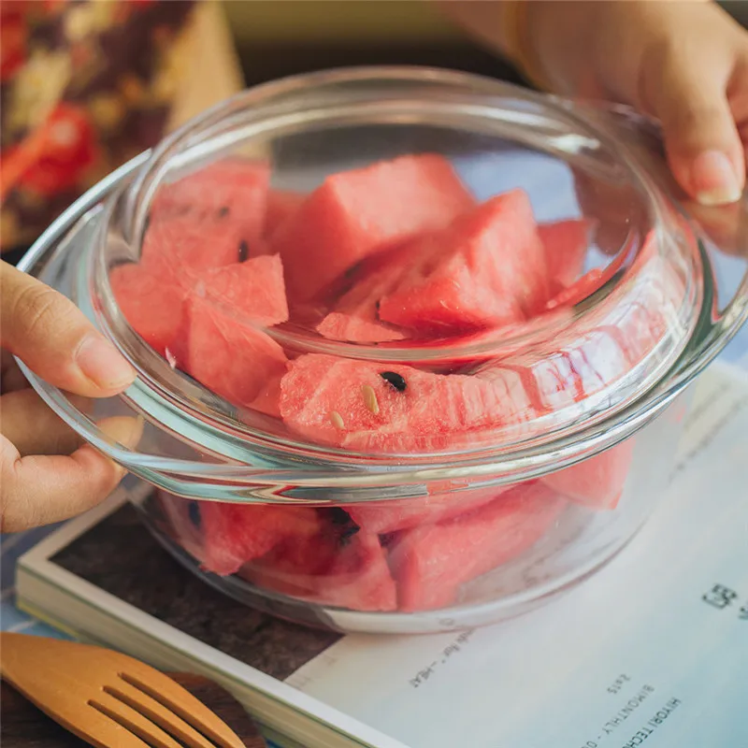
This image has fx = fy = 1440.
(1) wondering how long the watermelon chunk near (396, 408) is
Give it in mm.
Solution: 75
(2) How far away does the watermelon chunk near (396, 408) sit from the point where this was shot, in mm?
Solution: 436
